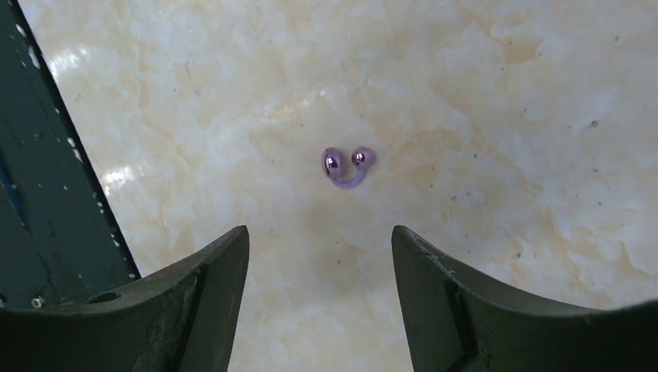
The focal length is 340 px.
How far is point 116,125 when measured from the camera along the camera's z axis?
0.726 feet

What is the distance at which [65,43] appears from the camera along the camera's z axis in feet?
0.708

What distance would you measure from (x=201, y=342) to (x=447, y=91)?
172mm

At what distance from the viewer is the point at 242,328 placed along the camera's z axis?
0.236m

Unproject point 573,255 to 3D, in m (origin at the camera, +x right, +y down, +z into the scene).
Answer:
(0.145, 0.040, 0.196)

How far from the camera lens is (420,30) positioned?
0.610ft

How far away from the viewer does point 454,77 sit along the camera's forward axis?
18.8 cm

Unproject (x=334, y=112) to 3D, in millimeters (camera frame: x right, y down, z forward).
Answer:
(3, -45, 201)

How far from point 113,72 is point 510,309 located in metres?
0.251

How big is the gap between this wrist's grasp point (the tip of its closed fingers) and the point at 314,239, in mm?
69

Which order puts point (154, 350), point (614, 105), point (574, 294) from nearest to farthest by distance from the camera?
point (154, 350), point (614, 105), point (574, 294)

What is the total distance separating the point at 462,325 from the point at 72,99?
10.47 inches

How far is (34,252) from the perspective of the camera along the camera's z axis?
0.242 m

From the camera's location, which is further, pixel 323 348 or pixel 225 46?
pixel 323 348

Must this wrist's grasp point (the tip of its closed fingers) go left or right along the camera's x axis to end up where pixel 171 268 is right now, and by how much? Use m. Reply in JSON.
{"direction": "left", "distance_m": 0.042}

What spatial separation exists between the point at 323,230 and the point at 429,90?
0.105 meters

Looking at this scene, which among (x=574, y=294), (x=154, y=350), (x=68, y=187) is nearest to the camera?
(x=154, y=350)

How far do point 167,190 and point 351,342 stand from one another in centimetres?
16.1

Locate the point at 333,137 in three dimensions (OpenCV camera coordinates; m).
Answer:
(0.002, -0.031, 0.203)

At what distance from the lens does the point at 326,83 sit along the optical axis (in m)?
0.198

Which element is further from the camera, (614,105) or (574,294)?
(574,294)

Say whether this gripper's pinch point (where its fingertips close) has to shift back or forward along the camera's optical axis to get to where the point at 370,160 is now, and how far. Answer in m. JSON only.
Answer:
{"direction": "forward", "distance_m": 0.049}

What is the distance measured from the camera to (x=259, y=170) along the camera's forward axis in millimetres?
213

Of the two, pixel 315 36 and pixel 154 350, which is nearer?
pixel 154 350

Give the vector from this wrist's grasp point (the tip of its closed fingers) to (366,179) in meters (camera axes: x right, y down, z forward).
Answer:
(0.027, -0.026, 0.056)

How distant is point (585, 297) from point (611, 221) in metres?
0.048

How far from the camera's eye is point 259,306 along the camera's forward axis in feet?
0.757
